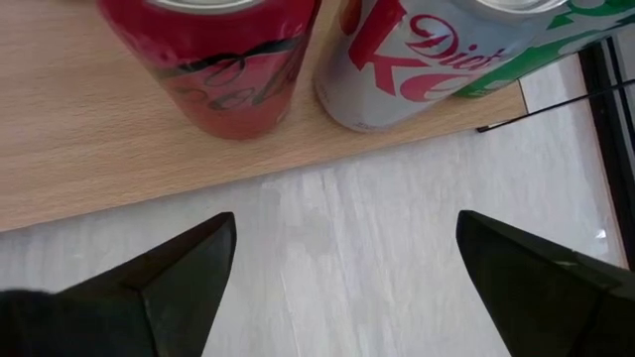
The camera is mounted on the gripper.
**What distance is the silver diet cola can seen at <407, 69> from the camera at, in metres? Just the number.**
0.114

**How much further from the lens than the red can seen at <223, 69> is the white tabletop seen at <377, 238>, in metres? Just the number.**
0.150

**Which is further off, the point at <548, 83> or the point at <321, 59>?**
point at <548, 83>

